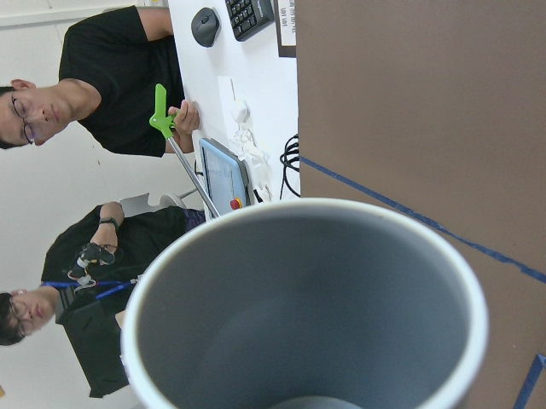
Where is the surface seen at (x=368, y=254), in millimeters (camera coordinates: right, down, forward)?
(31, 17, 129)

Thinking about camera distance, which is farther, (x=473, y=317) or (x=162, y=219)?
(x=162, y=219)

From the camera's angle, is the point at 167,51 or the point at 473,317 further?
the point at 167,51

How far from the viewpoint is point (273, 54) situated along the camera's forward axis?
2.565 ft

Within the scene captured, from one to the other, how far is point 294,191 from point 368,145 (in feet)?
1.137

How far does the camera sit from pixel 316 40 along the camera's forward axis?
53.0cm

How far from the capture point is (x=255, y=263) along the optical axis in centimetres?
13.5

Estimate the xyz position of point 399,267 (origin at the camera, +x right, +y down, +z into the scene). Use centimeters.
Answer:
(3.9, 2.0, 12.3)

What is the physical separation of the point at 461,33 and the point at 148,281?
0.380 m

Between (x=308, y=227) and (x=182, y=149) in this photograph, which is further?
(x=182, y=149)

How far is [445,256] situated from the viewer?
0.108m

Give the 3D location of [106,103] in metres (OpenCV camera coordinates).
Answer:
(-0.538, -0.320, 1.265)

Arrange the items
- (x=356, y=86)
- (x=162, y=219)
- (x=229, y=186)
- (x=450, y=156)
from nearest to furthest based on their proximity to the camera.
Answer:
(x=450, y=156) < (x=356, y=86) < (x=229, y=186) < (x=162, y=219)

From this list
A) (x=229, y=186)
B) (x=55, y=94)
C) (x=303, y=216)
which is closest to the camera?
(x=303, y=216)

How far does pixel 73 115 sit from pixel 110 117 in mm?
108

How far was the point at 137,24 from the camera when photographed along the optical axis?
1.187m

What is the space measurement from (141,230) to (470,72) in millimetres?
1506

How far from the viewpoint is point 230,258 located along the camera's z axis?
130 millimetres

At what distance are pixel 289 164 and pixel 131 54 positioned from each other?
2.555 ft

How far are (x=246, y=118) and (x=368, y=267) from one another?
0.854 metres

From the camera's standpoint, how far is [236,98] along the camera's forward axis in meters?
0.959

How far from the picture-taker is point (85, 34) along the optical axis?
3.804ft

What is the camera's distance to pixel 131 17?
1.184 metres
